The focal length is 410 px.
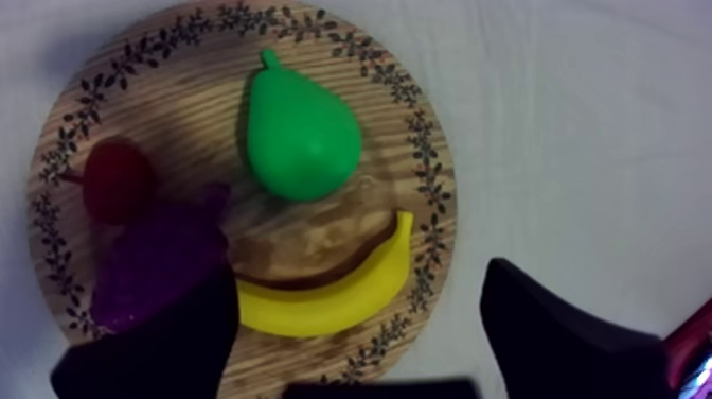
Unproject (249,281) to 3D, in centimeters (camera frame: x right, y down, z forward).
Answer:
(-7.8, 5.8, 29.2)

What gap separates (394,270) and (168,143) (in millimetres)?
182

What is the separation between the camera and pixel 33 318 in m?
0.24

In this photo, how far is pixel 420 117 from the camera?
308 mm

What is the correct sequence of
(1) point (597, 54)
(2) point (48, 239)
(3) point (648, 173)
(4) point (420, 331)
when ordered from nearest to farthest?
1. (2) point (48, 239)
2. (4) point (420, 331)
3. (1) point (597, 54)
4. (3) point (648, 173)

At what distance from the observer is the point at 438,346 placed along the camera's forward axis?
362mm

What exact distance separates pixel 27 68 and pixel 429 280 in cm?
36.0

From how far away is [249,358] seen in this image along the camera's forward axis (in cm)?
29.8

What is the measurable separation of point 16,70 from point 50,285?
15.9cm

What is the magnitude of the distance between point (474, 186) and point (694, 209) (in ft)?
1.68

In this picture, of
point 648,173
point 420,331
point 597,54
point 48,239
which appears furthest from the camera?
point 648,173

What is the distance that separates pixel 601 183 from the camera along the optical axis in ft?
1.35

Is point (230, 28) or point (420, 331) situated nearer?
point (230, 28)

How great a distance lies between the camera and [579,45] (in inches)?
14.73

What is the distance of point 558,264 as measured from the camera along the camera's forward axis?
40.3cm

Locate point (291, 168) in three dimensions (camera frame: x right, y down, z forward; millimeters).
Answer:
(-37, -20, 237)

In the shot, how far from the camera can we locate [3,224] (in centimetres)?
22.1

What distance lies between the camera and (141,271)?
0.21 m

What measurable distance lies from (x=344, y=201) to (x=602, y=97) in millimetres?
325

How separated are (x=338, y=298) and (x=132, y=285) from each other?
5.41 inches

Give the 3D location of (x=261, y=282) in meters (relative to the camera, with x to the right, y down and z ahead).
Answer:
(-0.070, 0.059, 0.295)

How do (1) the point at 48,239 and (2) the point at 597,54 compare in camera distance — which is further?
(2) the point at 597,54

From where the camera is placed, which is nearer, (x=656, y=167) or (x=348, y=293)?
(x=348, y=293)
